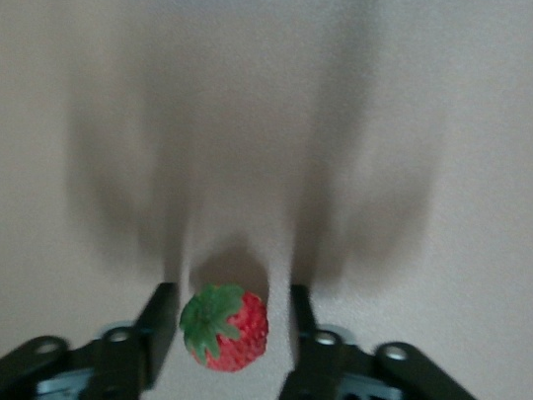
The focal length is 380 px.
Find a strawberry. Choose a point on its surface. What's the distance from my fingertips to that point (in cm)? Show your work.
Where the fingertips would meet: pixel (230, 319), depth ≈ 16.4 cm
Strawberry: pixel (224, 324), depth ≈ 13.1 cm
Ahead = object depth − fingertip depth = 13.1 − 16.4 = -3.3 cm
Right of the fingertips ≈ 0.0 cm
Down from the fingertips ≈ -1.1 cm
Straight-line distance = √(ahead² + right² + down²) = √((-3.3)² + 0.0² + (-1.1)²) = 3.5 cm
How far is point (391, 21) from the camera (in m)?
0.132
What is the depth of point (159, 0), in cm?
14.0
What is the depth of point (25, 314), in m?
0.171
